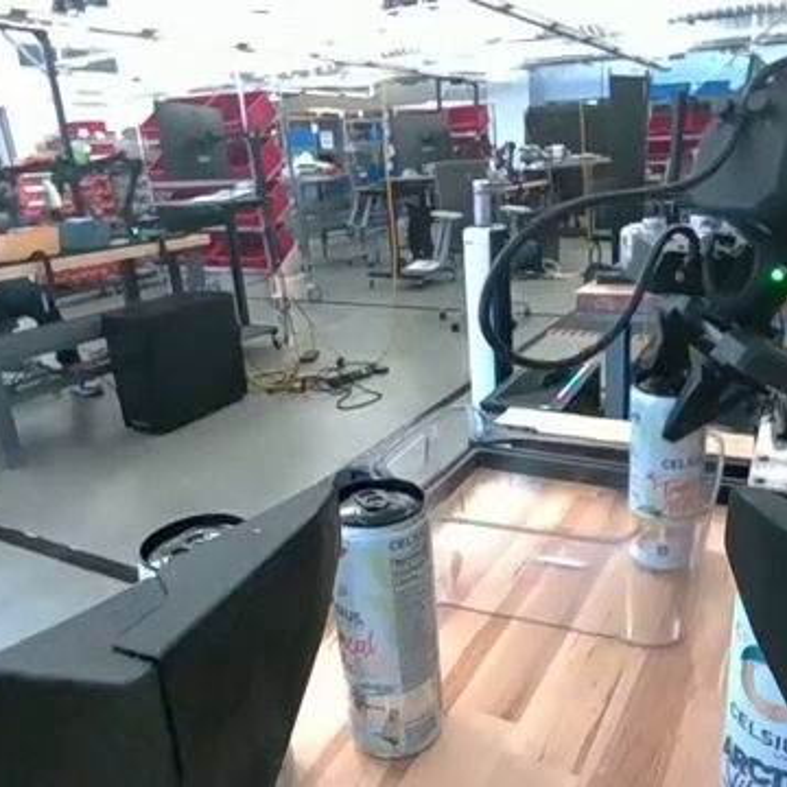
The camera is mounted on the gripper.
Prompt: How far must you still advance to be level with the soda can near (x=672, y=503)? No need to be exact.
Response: Counting only the direction the gripper points, the soda can near (x=672, y=503) is ahead of the jaw tips by 35 centimetres.

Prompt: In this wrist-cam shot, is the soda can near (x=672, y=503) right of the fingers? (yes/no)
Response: Yes

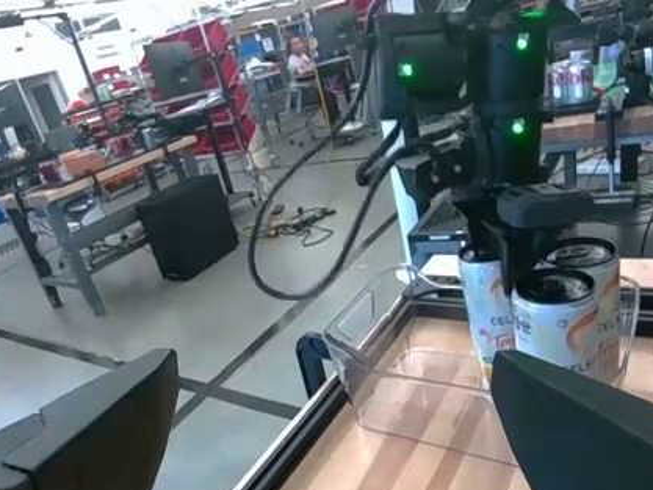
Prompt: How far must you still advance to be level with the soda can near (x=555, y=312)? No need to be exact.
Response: Counting only the direction the gripper points, the soda can near (x=555, y=312) is ahead of the jaw tips by 23 centimetres.

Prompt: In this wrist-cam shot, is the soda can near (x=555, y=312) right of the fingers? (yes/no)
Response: Yes

